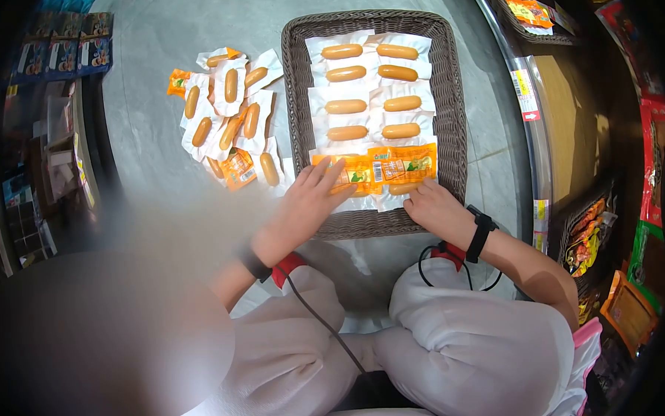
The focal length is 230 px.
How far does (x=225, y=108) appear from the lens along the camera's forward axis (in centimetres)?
37.8

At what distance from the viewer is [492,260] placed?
0.27 meters

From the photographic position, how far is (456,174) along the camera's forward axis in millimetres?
357

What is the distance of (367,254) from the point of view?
0.49m

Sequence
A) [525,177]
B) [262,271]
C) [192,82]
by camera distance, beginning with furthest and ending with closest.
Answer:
[525,177]
[192,82]
[262,271]

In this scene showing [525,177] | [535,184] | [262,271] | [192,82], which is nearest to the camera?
[262,271]

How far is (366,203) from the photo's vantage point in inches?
16.94

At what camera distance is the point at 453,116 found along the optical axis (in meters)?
0.33

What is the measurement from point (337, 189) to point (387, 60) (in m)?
0.25

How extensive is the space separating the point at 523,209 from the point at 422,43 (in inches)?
17.98

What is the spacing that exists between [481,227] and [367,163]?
22.2 cm

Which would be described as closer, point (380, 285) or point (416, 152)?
point (416, 152)

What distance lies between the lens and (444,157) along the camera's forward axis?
0.38 meters

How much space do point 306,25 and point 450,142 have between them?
320 millimetres

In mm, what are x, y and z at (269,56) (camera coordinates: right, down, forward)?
(-124, -296, 365)

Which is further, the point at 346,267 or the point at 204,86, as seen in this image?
the point at 346,267

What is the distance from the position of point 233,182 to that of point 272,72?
0.758 ft

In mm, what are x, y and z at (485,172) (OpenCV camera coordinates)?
(334, -73, 415)

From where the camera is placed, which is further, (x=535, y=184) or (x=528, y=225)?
(x=528, y=225)

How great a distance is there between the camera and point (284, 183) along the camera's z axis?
1.455 feet

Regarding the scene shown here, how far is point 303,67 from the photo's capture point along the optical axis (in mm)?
339

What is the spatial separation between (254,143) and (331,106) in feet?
0.53

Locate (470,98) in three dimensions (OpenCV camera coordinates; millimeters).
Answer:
(280, -218, 364)
